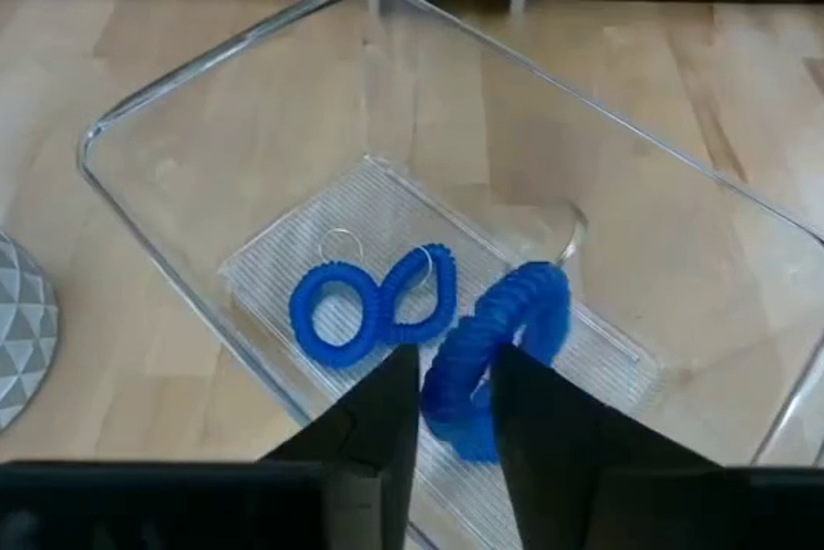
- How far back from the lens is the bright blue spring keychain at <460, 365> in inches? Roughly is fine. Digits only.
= 4
